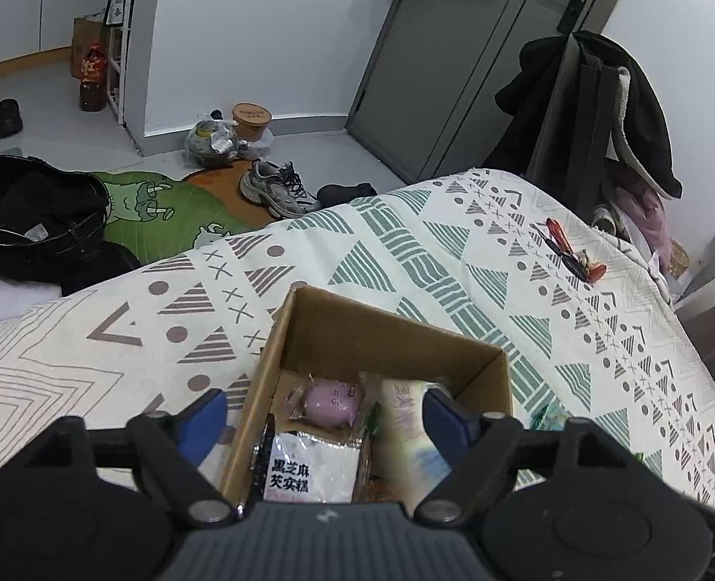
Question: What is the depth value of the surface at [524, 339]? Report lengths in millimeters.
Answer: About 435 millimeters.

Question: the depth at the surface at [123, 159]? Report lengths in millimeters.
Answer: About 1091 millimeters from the camera.

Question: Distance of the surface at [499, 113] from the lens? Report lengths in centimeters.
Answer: 120.2 centimeters from the camera.

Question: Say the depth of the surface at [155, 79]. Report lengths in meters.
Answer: 0.974 meters.

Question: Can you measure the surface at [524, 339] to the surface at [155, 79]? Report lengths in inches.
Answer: I get 47.3 inches.

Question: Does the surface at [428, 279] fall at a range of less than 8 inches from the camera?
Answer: nope

